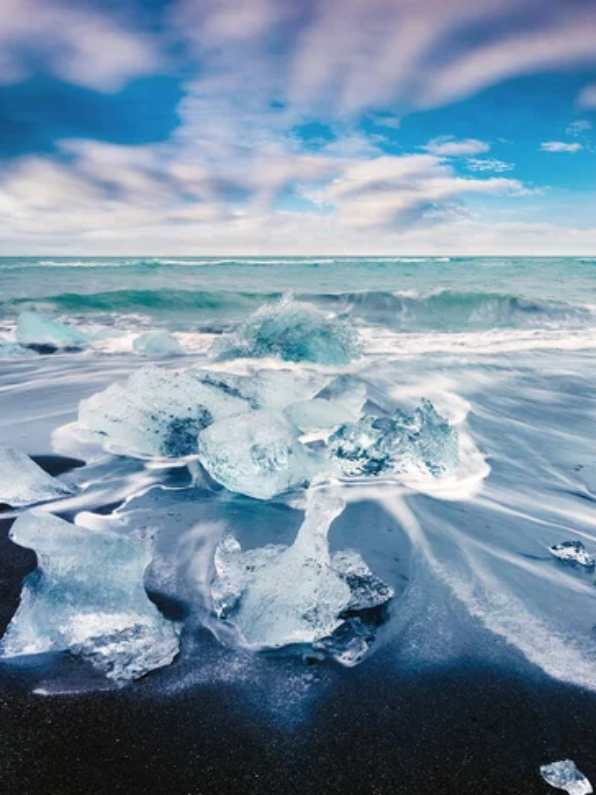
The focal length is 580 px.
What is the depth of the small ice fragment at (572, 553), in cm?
242.8
